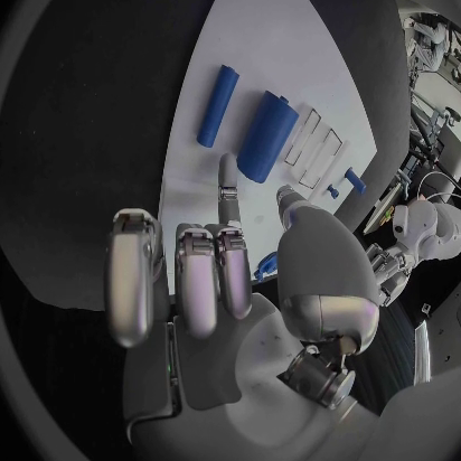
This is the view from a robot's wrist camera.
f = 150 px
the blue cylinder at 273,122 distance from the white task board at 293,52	6 centimetres
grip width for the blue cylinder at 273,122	3 centimetres
